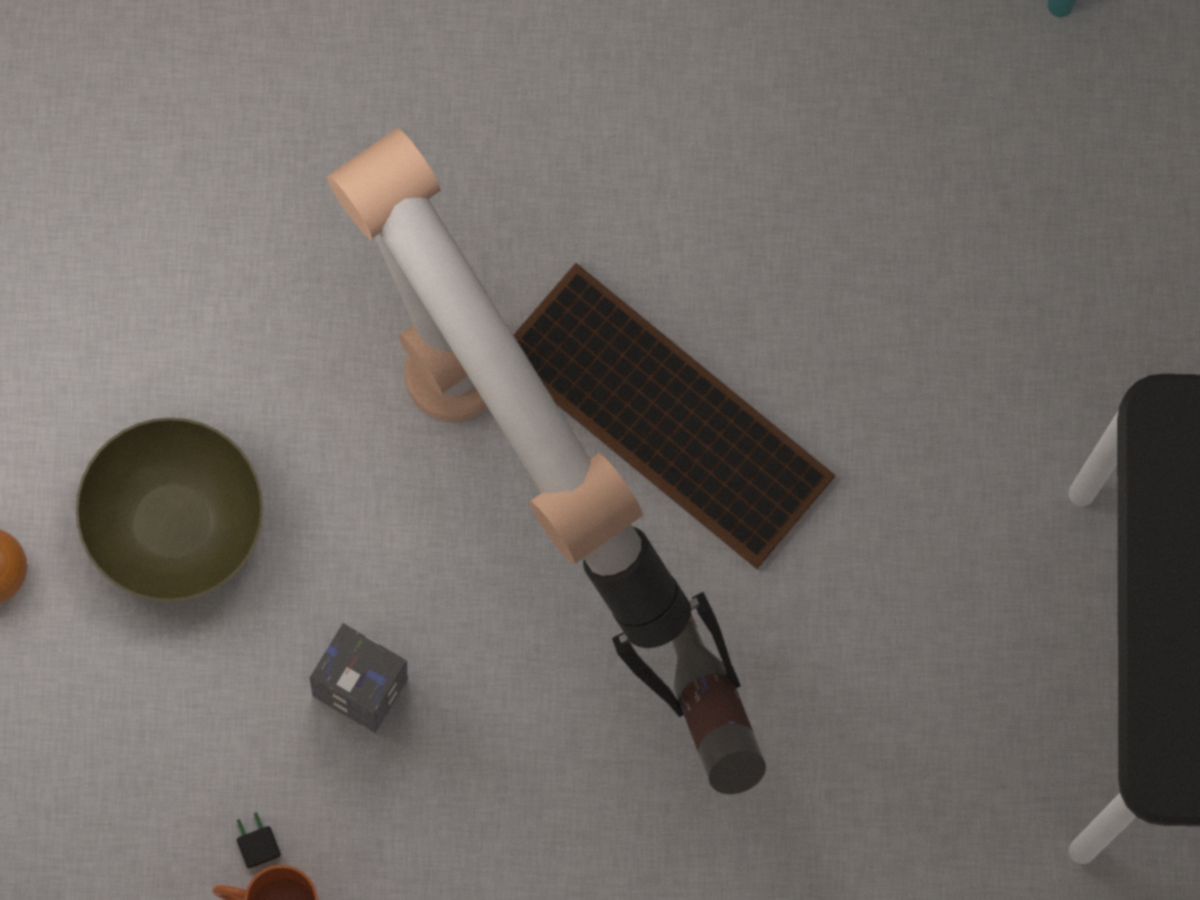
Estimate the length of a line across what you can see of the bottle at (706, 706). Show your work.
True span ≈ 5.9 cm
Opposite edges: (684, 715), (738, 694)
Span in the image = √((738 - 684)² + (715 - 694)²) = 58 px
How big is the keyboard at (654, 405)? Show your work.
True span ≈ 35.7 cm
Opposite edges: (536, 308), (796, 522)
Span in the image = √((796 - 536)² + (522 - 308)²) = 337 px
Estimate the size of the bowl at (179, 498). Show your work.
True span ≈ 19.1 cm
Opposite edges: (104, 574), (234, 444)
Span in the image = √((234 - 104)² + (574 - 444)²) = 184 px
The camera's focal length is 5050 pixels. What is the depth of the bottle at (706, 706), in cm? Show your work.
Depth = focal length × true span / span in the image = 5050 × 5.9 / 58 = 513.7 cm
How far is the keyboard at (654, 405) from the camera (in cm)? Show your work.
Depth = focal length × true span / span in the image = 5050 × 35.7 / 337 = 535.0 cm
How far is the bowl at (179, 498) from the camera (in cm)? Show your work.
Depth = focal length × true span / span in the image = 5050 × 19.1 / 184 = 524.2 cm
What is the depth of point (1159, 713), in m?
4.839
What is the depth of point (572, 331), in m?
5.355
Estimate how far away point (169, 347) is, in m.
5.352
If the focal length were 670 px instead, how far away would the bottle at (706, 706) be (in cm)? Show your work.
Depth = focal length × true span / span in the image = 670 × 5.9 / 58 = 68.2 cm
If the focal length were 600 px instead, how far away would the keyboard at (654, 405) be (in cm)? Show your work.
Depth = focal length × true span / span in the image = 600 × 35.7 / 337 = 63.6 cm
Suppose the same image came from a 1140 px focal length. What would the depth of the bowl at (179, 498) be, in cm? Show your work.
Depth = focal length × true span / span in the image = 1140 × 19.1 / 184 = 118.3 cm
